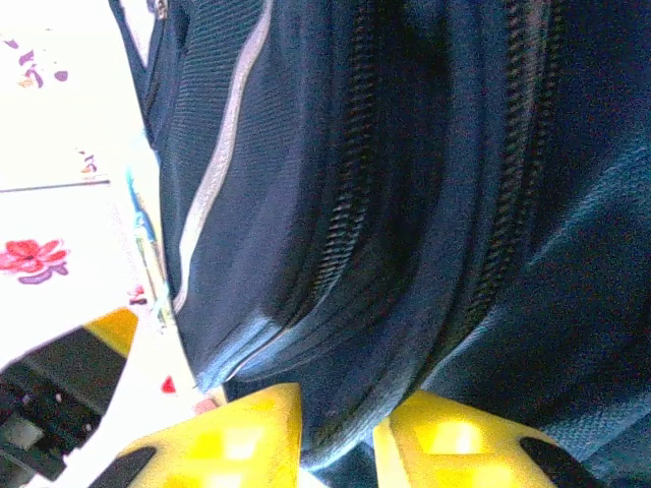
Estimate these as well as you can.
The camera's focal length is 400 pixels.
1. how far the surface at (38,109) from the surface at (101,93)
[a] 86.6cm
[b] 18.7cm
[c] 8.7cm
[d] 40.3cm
c
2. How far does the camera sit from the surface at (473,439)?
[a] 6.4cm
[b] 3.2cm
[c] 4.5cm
a
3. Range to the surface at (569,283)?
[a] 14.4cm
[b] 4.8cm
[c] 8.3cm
c
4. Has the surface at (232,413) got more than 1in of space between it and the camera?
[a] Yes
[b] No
a
